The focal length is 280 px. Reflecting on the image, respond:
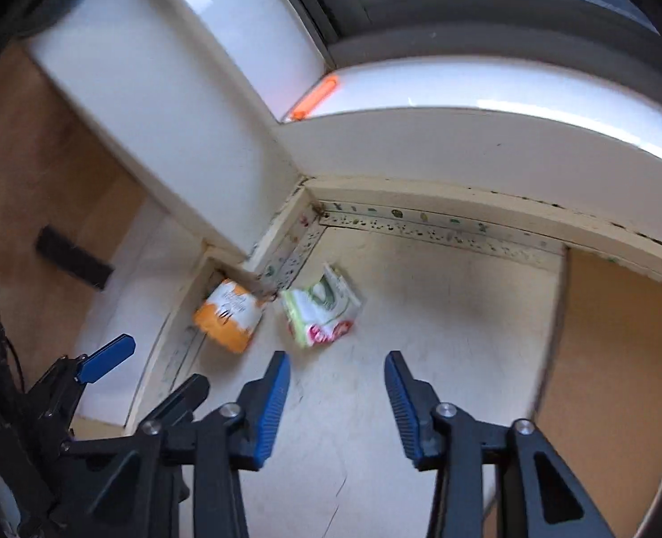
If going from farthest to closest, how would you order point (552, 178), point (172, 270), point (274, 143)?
point (172, 270), point (274, 143), point (552, 178)

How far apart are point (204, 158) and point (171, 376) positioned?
242 millimetres

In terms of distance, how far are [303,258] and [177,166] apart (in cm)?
15.0

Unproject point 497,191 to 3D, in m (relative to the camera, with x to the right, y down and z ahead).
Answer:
(0.122, -0.059, 0.170)

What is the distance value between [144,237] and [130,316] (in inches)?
3.34

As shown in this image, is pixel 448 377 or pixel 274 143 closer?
pixel 448 377

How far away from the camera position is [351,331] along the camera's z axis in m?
0.21

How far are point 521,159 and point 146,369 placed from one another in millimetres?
401

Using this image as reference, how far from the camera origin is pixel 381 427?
0.16 meters

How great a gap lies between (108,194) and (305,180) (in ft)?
0.63

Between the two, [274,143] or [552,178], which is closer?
[552,178]

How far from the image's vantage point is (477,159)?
158 mm

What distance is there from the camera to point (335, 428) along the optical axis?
17.7 cm

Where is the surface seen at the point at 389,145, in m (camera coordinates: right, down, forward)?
(0.043, -0.093, 0.188)

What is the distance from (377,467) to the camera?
15.0 centimetres

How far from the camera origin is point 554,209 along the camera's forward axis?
0.14 metres

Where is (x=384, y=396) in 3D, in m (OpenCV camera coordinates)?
(0.038, 0.089, 0.176)

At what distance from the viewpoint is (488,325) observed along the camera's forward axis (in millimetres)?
168

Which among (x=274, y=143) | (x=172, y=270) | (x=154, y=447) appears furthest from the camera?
(x=172, y=270)

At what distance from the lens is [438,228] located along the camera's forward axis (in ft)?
0.73

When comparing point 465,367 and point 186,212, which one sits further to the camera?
point 186,212

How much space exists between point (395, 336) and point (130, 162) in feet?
0.79

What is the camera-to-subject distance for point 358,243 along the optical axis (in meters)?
0.25
